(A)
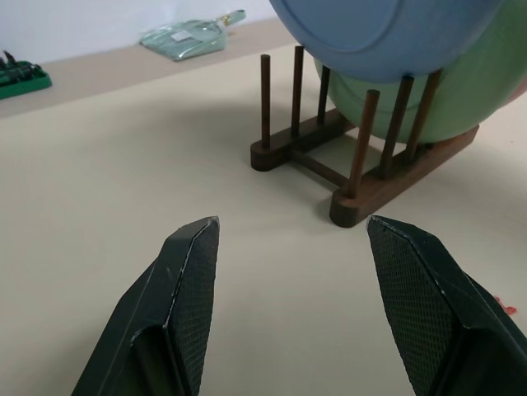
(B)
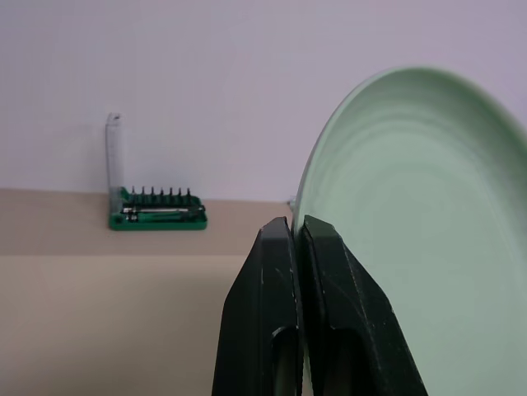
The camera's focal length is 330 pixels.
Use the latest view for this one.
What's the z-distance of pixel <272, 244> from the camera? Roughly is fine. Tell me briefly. About 0.08 metres.
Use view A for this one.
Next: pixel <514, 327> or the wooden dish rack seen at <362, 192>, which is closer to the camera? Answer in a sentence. The closer one is pixel <514, 327>.
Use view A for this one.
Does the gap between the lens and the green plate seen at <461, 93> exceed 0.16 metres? Yep.
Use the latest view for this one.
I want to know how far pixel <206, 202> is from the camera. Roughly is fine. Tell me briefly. Looks like 0.65 metres.
